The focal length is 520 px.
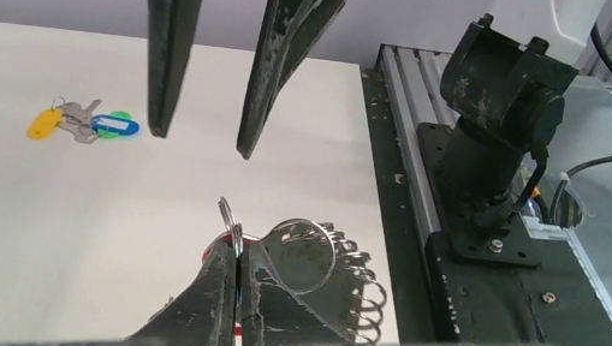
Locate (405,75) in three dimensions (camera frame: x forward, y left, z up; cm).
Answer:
(68.6, -12.4, 12.4)

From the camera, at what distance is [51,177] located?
432mm

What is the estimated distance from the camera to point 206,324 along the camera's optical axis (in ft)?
0.273

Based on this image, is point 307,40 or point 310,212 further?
point 310,212

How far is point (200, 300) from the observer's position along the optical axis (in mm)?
95

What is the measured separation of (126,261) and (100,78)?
290 mm

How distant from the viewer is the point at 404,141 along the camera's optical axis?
56.4cm

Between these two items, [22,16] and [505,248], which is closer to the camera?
[505,248]

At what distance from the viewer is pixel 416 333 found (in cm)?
37.9

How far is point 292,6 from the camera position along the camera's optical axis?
14.9cm

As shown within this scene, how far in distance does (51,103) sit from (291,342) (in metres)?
0.529

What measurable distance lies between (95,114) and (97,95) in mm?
44

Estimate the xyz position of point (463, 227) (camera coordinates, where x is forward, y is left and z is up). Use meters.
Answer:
(0.445, -0.129, -0.046)

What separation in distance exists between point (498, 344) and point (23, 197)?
1.252ft

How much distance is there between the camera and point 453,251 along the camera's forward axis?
42.4 cm

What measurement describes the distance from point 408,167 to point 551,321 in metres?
0.195

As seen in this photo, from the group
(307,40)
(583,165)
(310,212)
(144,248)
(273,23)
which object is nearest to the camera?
(273,23)

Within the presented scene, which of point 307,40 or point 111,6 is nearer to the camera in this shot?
point 307,40

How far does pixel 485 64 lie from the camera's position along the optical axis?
412mm

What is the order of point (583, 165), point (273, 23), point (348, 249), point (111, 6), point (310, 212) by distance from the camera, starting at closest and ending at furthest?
point (273, 23)
point (348, 249)
point (310, 212)
point (583, 165)
point (111, 6)

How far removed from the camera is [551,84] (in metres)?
0.393

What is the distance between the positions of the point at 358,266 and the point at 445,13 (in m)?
0.449

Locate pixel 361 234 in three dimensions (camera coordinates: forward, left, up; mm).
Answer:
(441, -45, -52)
